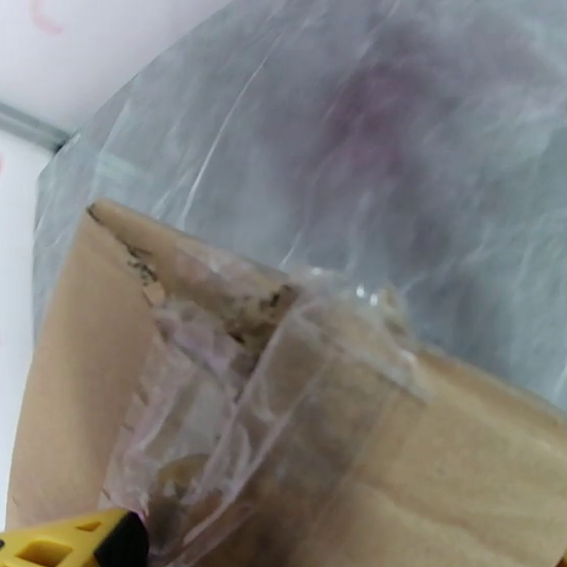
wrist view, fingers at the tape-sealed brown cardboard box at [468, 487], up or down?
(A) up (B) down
A
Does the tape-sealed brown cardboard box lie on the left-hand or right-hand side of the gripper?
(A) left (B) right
B
